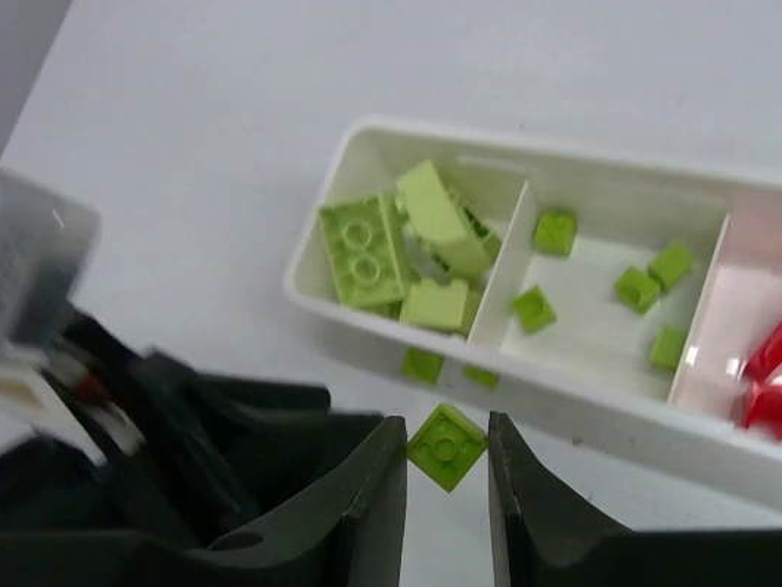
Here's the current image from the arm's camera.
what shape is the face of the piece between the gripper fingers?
square
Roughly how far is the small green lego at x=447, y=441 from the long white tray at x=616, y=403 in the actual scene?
8.2 cm.
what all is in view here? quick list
gripper, green bricks, divided white tray, red pieces, white tabletop
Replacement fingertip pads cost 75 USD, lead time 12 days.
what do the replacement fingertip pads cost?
75 USD
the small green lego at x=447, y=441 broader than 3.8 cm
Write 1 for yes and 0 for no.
0
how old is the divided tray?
can't tell from a photo
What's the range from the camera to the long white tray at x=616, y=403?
20.4 cm.
